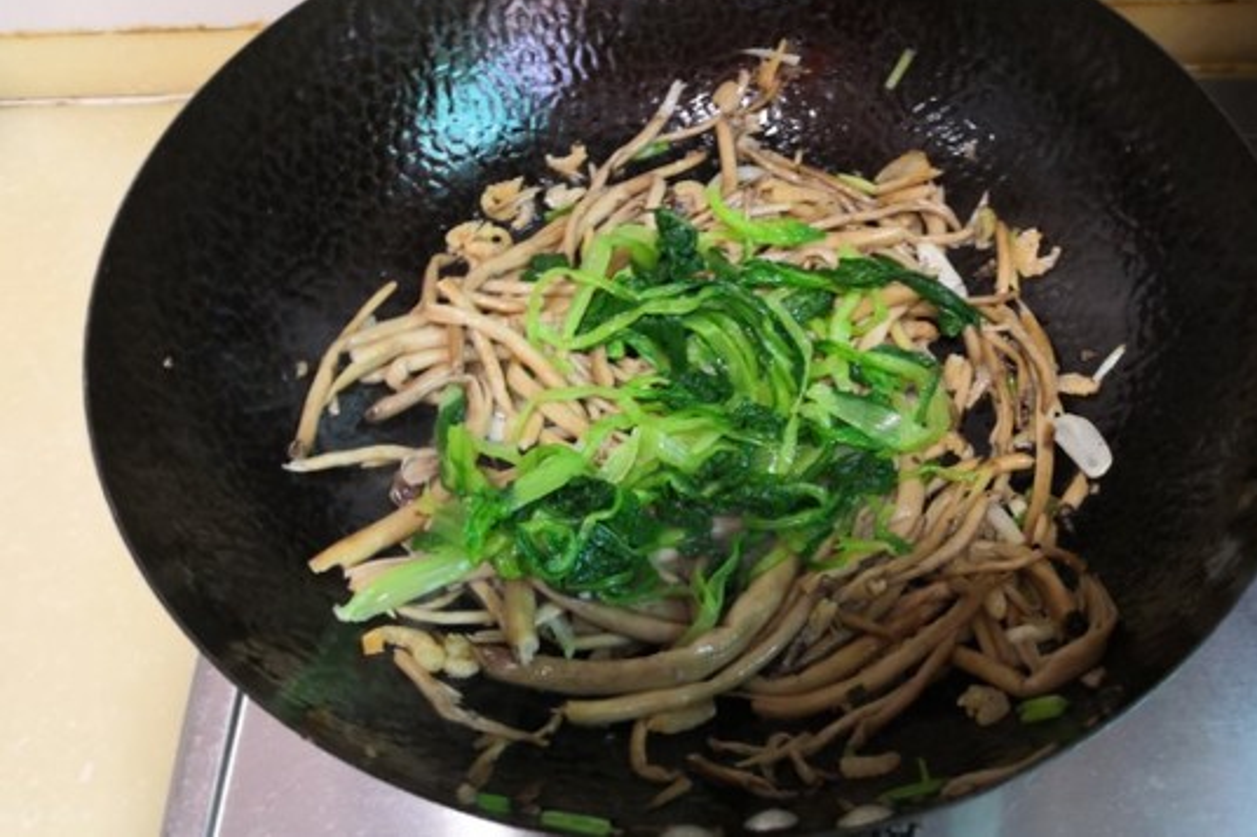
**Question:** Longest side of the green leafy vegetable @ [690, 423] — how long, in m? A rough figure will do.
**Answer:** 0.19 m

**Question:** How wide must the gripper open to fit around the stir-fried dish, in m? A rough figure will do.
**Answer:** 0.21 m

